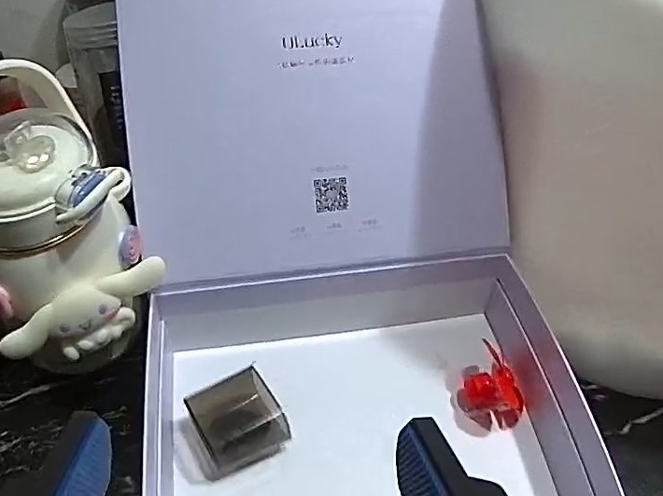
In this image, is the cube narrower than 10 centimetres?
yes
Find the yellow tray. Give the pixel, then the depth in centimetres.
yellow tray not visible
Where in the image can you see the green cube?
not in this picture
